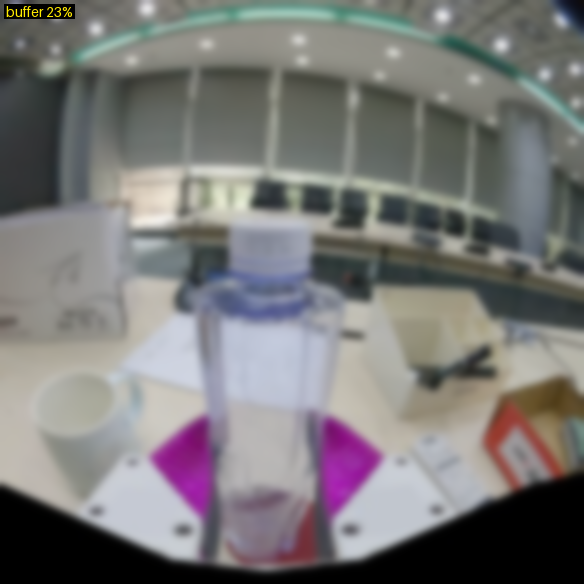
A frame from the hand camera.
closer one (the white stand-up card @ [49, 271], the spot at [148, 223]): white stand-up card @ [49, 271]
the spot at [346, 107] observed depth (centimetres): 445
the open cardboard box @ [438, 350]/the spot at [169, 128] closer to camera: open cardboard box @ [438, 350]
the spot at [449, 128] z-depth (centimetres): 466
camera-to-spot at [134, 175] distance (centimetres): 445
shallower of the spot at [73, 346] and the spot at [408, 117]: spot at [73, 346]
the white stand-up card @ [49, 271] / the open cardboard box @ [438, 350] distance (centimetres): 62
